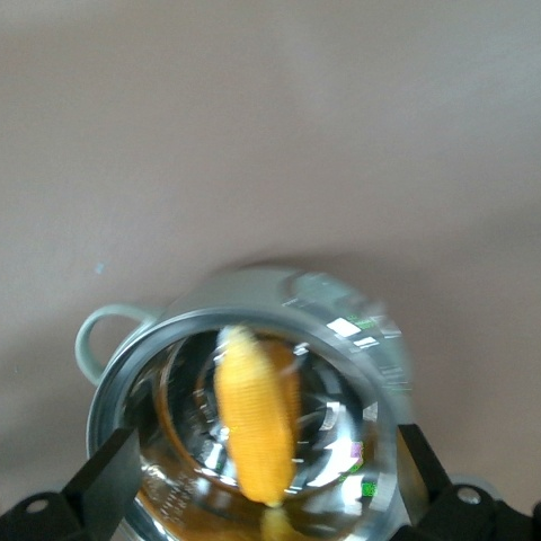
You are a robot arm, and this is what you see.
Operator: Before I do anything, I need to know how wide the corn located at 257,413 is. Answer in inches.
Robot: Close to 1.8in.
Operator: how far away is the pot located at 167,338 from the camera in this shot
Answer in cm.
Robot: Maybe 30.1cm.
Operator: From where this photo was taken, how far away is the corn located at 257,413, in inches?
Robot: 12.7in.
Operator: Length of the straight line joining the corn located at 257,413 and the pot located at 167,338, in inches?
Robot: Somewhere around 3.4in.
